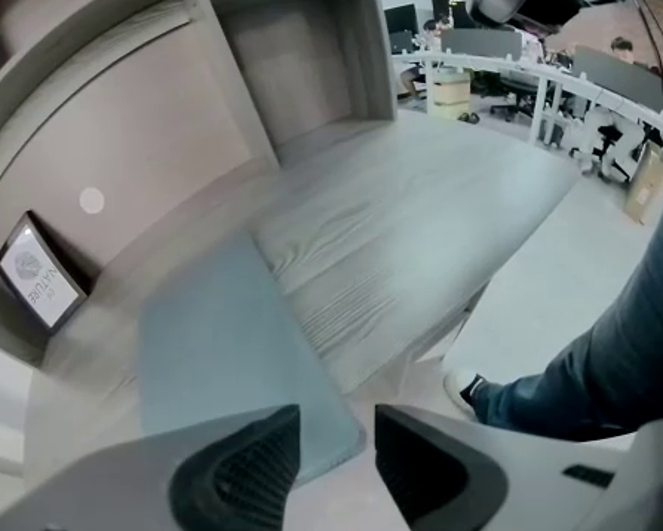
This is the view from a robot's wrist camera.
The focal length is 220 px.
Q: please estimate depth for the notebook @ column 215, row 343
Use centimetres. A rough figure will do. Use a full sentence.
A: The distance from the camera to the notebook @ column 215, row 343 is 15 cm.
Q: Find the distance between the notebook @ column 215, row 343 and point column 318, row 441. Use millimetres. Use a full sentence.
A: From the notebook @ column 215, row 343 to point column 318, row 441 it is 105 mm.
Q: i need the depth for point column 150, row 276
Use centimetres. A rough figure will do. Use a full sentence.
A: Point column 150, row 276 sits 26 cm from the camera.
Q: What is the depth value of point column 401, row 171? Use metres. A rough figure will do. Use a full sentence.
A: Point column 401, row 171 appears at a camera distance of 0.26 m.
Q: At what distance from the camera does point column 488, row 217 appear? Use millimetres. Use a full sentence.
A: From where the picture was taken, point column 488, row 217 is about 186 mm away.
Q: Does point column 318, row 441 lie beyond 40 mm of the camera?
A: yes
